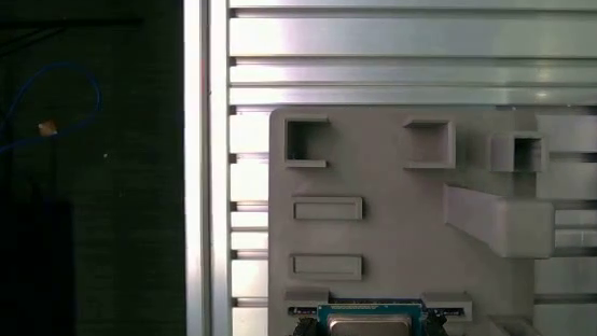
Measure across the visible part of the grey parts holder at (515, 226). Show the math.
Real size ≈ 2.8 cm
Edges: (493, 251), (502, 196)
Size in the image = √((502 − 493)² + (251 − 196)²) = 56 px
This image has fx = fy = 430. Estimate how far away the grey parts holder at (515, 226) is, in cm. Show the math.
Distance from the camera = focal length × real size / size in the image = 430 × 2.8 / 56 = 21.5 cm
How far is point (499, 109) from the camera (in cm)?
35.4
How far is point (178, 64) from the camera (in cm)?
118.7
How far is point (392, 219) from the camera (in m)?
0.348
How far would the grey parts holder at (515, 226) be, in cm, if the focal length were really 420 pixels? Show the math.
Distance from the camera = focal length × real size / size in the image = 420 × 2.8 / 56 = 21.0 cm
